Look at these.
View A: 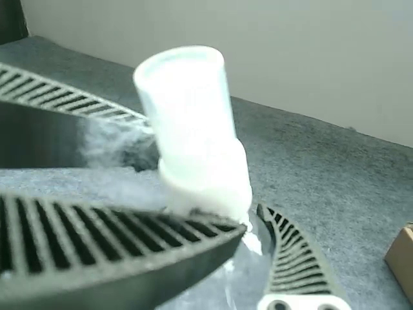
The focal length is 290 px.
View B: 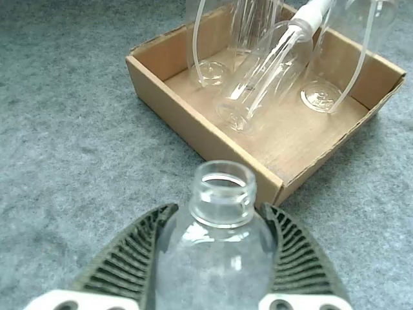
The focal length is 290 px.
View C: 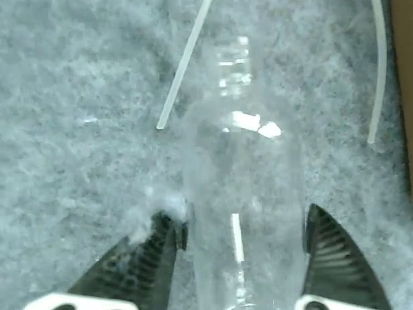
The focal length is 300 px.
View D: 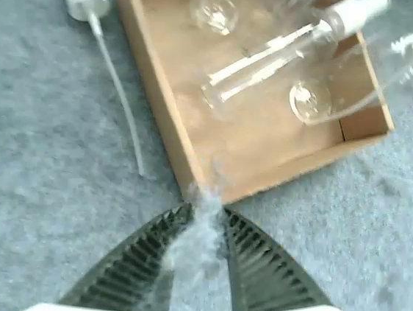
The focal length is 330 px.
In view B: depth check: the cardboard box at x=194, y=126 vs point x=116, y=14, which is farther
point x=116, y=14
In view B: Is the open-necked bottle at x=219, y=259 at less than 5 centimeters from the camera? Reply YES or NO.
NO.
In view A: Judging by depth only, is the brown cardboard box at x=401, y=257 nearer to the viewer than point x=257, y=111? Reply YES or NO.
YES.
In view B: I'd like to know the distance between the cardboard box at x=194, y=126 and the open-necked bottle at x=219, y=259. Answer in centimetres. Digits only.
11.6
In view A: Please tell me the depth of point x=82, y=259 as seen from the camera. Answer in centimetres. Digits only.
5.2
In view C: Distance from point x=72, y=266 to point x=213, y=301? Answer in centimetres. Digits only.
6.0
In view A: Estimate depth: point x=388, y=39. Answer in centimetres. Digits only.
36.4
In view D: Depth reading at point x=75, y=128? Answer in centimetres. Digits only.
20.3
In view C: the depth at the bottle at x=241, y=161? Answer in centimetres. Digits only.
12.6
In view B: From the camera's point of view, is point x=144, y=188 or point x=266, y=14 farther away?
point x=266, y=14
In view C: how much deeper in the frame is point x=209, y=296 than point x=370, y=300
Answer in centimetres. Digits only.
5.2
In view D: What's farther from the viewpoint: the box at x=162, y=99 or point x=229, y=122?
point x=229, y=122
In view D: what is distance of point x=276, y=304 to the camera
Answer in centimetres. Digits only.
8.3
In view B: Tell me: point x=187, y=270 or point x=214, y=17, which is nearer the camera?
point x=187, y=270
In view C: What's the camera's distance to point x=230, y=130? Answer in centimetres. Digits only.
12.4
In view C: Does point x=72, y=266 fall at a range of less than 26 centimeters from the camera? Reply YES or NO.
YES.
